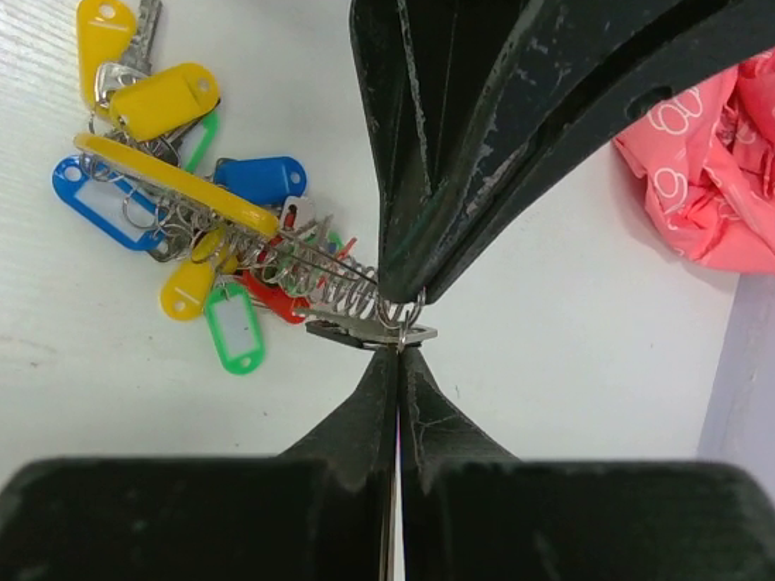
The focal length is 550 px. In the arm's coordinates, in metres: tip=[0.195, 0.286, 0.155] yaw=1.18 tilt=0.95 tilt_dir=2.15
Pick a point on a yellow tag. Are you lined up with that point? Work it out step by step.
Yellow tag: at (175, 96)
Spot straight below the gripper: (216, 295)
Error right in the picture ≈ -0.015 m
Error up in the picture ≈ 0.088 m
Picture right, in the arm's axes = (cos(yaw), sin(yaw)) = (cos(1.18), sin(1.18)) = (0.381, 0.925)
Picture up, in the arm's axes = (-sin(yaw), cos(yaw)) = (-0.925, 0.381)
Move = error right · picture right + error up · picture up = -0.015 · (0.381, 0.925) + 0.088 · (-0.925, 0.381) = (-0.087, 0.020) m
Target = tip + move = (0.195, 0.286) + (-0.087, 0.020) = (0.108, 0.306) m
Length of the move = √((-0.087)² + 0.020²) = 0.089 m
Lined up (within 0.02 m)? 0.089 ≥ 0.02, so no
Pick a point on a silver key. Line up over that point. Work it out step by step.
Silver key: at (134, 58)
Spot straight below the gripper: (216, 295)
Error right in the picture ≈ -0.029 m
Error up in the picture ≈ 0.104 m
Picture right, in the arm's axes = (cos(yaw), sin(yaw)) = (cos(1.18), sin(1.18)) = (0.381, 0.925)
Picture up, in the arm's axes = (-sin(yaw), cos(yaw)) = (-0.925, 0.381)
Move = error right · picture right + error up · picture up = -0.029 · (0.381, 0.925) + 0.104 · (-0.925, 0.381) = (-0.107, 0.013) m
Target = tip + move = (0.195, 0.286) + (-0.107, 0.013) = (0.088, 0.299) m
Length of the move = √((-0.107)² + 0.013²) = 0.108 m
Lined up to begin with (within 0.02 m)? 0.108 ≥ 0.02, so no
